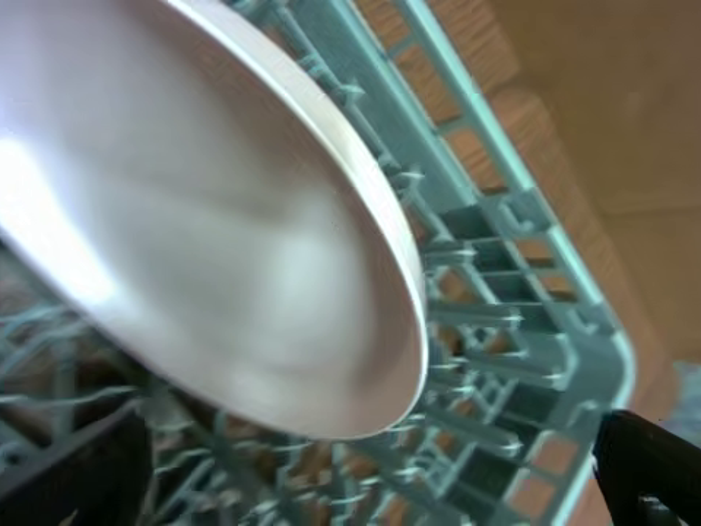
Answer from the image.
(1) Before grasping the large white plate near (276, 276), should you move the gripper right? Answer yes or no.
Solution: no
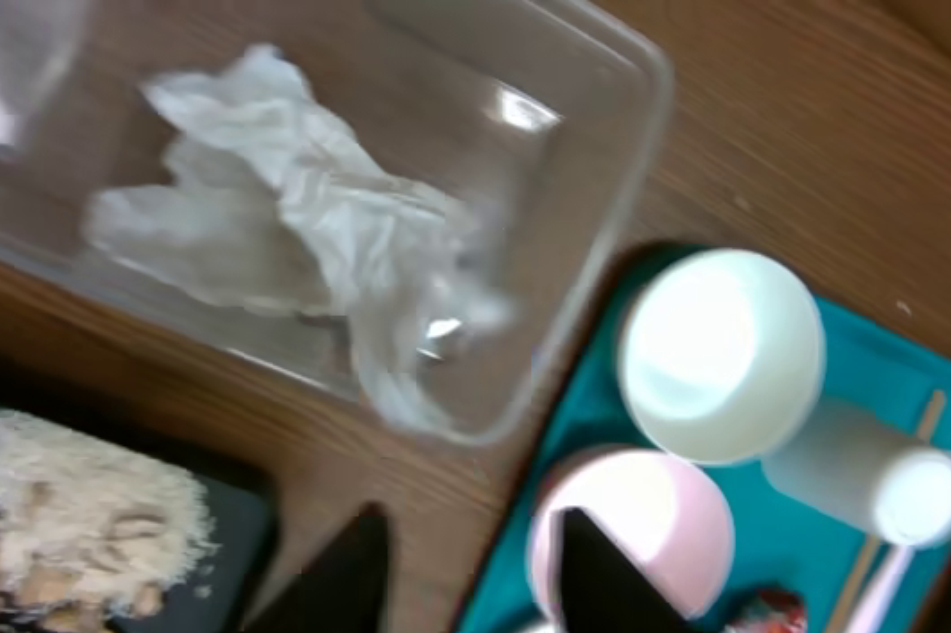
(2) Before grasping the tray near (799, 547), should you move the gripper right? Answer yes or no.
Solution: yes
